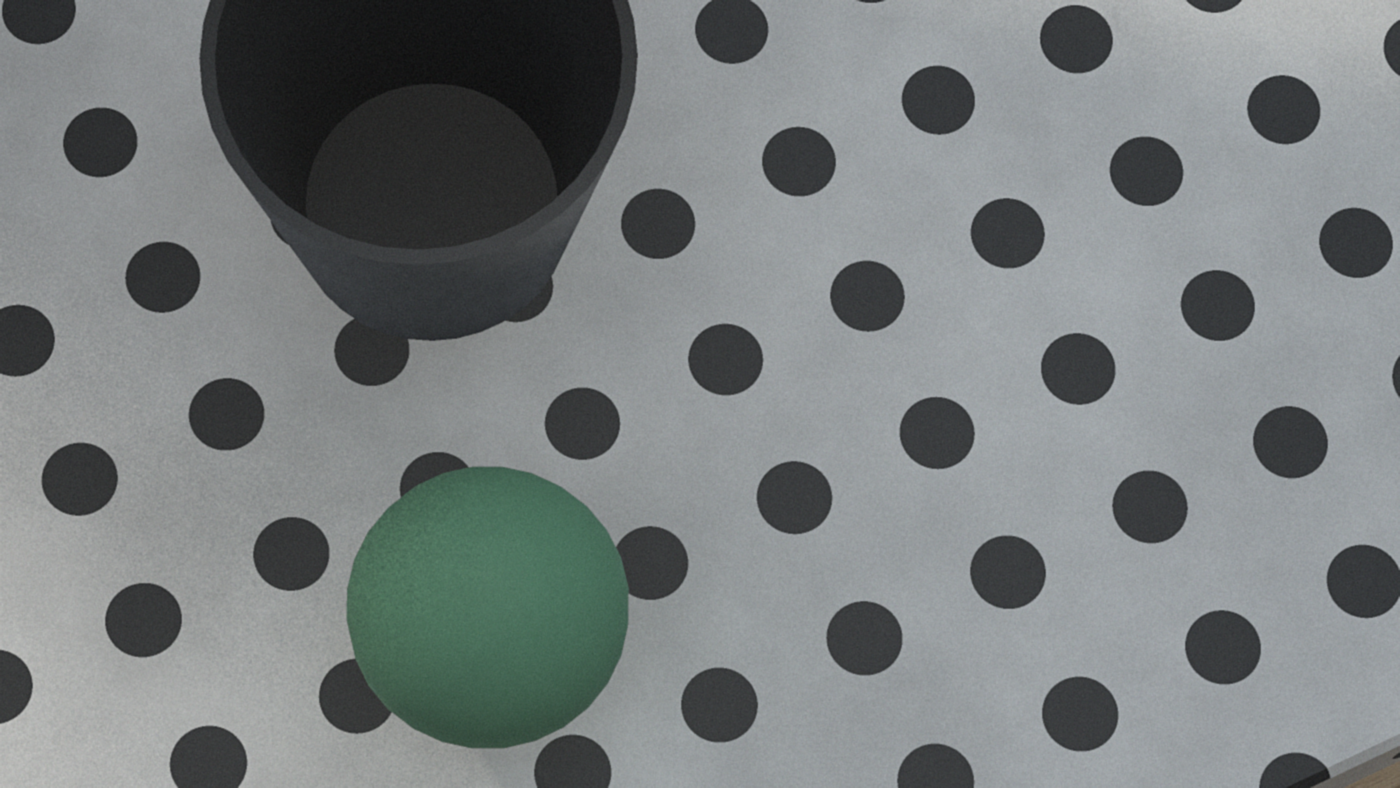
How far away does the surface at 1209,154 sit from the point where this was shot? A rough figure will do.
38 inches.
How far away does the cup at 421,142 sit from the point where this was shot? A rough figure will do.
37 inches.
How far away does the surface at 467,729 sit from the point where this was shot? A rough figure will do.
35 inches.
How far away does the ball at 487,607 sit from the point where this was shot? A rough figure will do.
34 inches.
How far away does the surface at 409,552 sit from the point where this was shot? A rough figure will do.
34 inches.
